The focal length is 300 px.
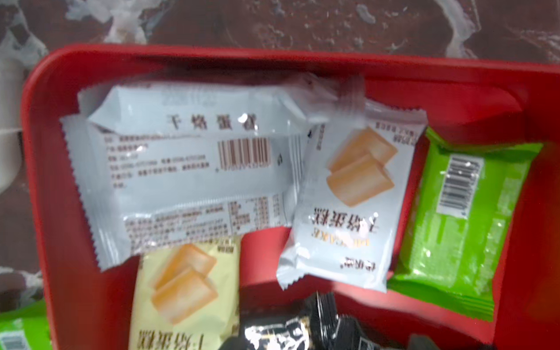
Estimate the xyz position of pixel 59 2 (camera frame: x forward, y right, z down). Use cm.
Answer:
(15.5, -9.8, -7.3)

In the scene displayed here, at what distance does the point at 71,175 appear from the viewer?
11.6 centimetres

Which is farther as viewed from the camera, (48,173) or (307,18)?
(307,18)

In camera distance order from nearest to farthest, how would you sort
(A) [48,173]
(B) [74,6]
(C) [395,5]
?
(A) [48,173] < (C) [395,5] < (B) [74,6]

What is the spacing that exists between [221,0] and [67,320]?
134 millimetres

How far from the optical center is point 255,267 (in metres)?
0.159

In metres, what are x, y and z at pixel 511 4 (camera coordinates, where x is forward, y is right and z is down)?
(0.122, 0.106, -0.073)

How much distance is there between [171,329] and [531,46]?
20.3cm

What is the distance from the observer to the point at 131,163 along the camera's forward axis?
12.1cm

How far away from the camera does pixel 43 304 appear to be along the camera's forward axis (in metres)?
0.177

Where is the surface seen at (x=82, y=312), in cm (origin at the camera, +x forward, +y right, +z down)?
(12.3, -7.2, 4.8)

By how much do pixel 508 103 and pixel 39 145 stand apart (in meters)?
0.182

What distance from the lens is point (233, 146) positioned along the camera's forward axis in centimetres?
12.9

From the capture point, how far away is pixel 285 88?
0.307ft

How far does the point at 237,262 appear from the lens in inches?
5.61

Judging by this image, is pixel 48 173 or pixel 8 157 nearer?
pixel 48 173

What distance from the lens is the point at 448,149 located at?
123mm

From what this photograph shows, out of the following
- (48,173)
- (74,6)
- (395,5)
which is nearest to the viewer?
(48,173)

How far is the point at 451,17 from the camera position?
0.127 m

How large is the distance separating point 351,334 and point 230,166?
3.76 inches

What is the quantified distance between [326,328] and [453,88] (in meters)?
0.124

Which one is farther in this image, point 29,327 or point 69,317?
point 29,327

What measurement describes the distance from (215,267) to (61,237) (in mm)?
56
